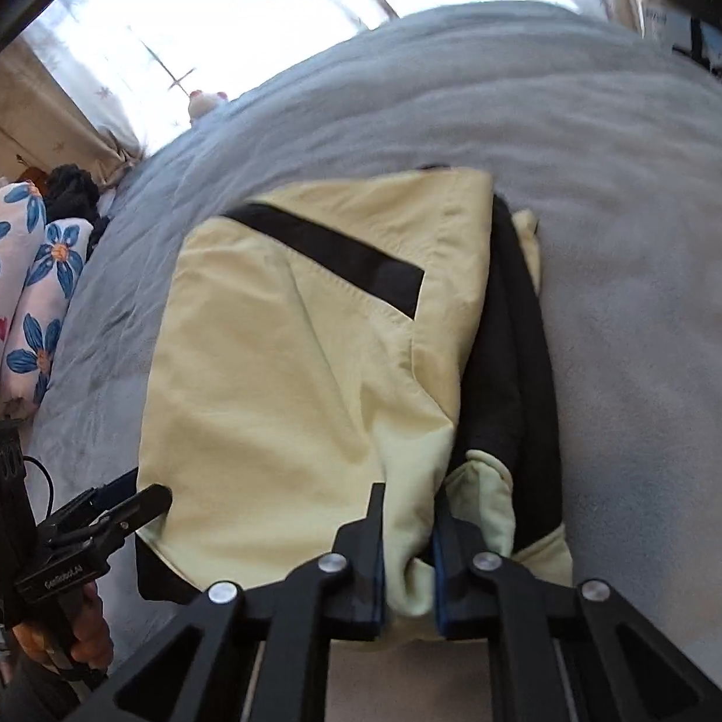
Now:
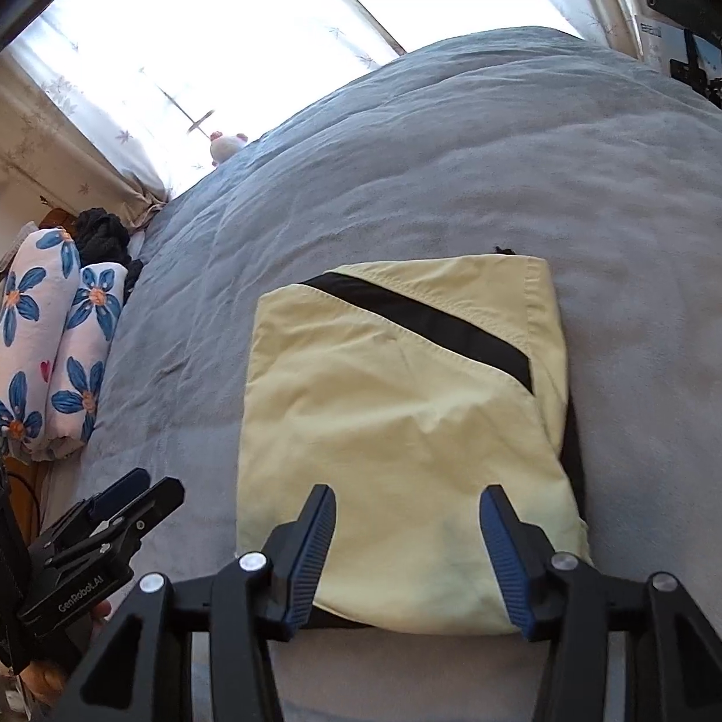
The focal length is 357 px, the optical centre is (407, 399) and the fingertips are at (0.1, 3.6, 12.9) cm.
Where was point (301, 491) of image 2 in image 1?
[197, 446]
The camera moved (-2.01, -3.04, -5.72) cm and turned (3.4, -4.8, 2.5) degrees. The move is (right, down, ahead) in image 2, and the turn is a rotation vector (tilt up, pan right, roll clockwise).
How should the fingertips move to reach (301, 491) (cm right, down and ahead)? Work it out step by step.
Same point in image 1: (197, 446)
Lens distortion: too large to triangulate
Depth ≈ 25.6 cm
Right of the camera ≈ -8.0 cm
Down from the camera ≈ 7.0 cm
Offset = (right, down, depth) - fingertips = (-8.0, 7.0, 25.6) - (0.1, 3.6, 12.9) = (-8.1, 3.4, 12.7) cm
Between the fingers? no
